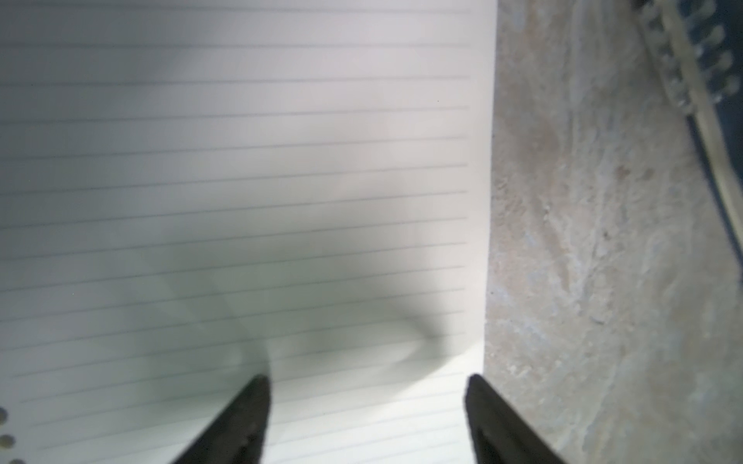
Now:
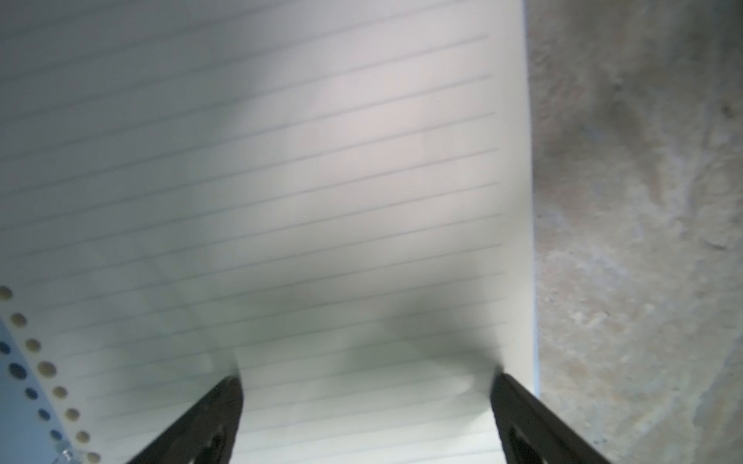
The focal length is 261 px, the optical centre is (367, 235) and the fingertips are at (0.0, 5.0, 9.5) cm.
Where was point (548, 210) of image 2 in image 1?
[498, 289]
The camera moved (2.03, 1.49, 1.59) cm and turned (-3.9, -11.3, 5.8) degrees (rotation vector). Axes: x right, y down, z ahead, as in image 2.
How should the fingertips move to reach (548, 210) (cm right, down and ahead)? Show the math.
In image 1: (498, 289)
Lens distortion: small, but non-square pixels can throw off triangulation
Depth ≈ 8.3 cm
Right of the camera = (x - centre x) × depth / focal length = (548 - 367) × 8.3 / 261 = 5.8 cm
Down from the camera = (y - centre y) × depth / focal length = (210 - 235) × 8.3 / 261 = -0.8 cm
Offset = (right, down, depth) - fingertips = (5.8, -0.8, 8.3) - (0.0, 5.0, 9.5) = (5.8, -5.8, -1.2) cm
Between the fingers? no
